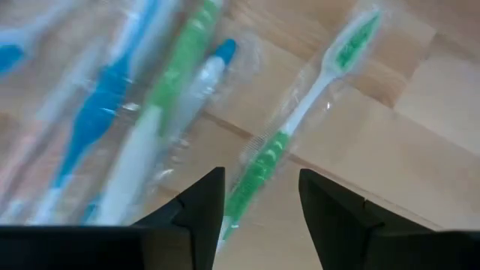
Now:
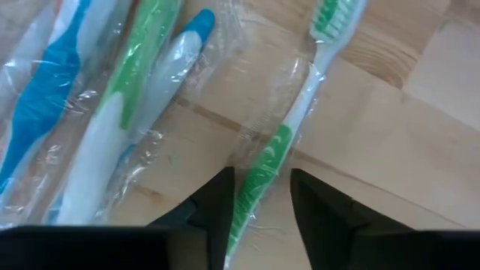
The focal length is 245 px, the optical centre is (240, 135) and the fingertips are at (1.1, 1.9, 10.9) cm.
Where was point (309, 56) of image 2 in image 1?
[312, 78]
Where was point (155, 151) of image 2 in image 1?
[181, 156]
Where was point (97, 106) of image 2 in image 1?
[138, 118]
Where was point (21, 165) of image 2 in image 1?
[77, 164]
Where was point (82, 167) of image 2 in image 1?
[121, 169]
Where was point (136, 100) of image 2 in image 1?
[170, 113]
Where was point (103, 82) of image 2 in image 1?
[144, 97]
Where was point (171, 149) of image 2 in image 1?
[195, 155]
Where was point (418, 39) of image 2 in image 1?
[407, 67]
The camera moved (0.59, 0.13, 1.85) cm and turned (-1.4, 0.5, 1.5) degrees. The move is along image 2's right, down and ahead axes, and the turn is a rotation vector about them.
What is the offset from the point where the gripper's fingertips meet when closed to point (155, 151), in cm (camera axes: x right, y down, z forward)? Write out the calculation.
Match in image 1: (181, 156)
Lens distortion: small
With the camera's turn undone = (181, 156) rotated by (1.4, -0.5, -1.5) degrees = (179, 152)
Disparity in x = 179 - 155 = 24 px
Pixels from centre = 179 - 240 = -61 px
Depth = (focal length · move right - pixels from centre · move ahead) / disparity = (245 · 0.59 - (-61) · 1.85) / 24 = (144.55 - (-112.85)) / 24 = 257.4 / 24 = 10.7 cm
Right of the camera = (x - centre x) · depth / focal length = (155 - 240) · 10.7 / 245 = -3.7 cm
Down from the camera = (y - centre y) · depth / focal length = (151 - 135) · 10.7 / 245 = 0.7 cm
Offset = (right, down, depth) - fingertips = (-3.7, 0.7, 10.7) - (1.1, 1.9, 10.9) = (-4.8, -1.2, -0.2) cm
Is that point where the fingertips would close? maybe
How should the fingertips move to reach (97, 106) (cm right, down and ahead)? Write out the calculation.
Match in image 1: (138, 118)
Lens distortion: small
With the camera's turn undone = (138, 118) rotated by (1.4, -0.5, -1.5) degrees = (135, 115)
Disparity in x = 135 - 97 = 38 px
Pixels from centre = 135 - 240 = -105 px
Depth = (focal length · move right - pixels from centre · move ahead) / disparity = (245 · 0.59 - (-105) · 1.85) / 38 = (144.55 - (-194.25)) / 38 = 338.8 / 38 = 8.9 cm
Right of the camera = (x - centre x) · depth / focal length = (97 - 240) · 8.9 / 245 = -5.2 cm
Down from the camera = (y - centre y) · depth / focal length = (106 - 135) · 8.9 / 245 = -1.1 cm
Offset = (right, down, depth) - fingertips = (-5.2, -1.1, 8.9) - (1.1, 1.9, 10.9) = (-6.3, -3.0, -2.0) cm
Is that point where the fingertips would close? no
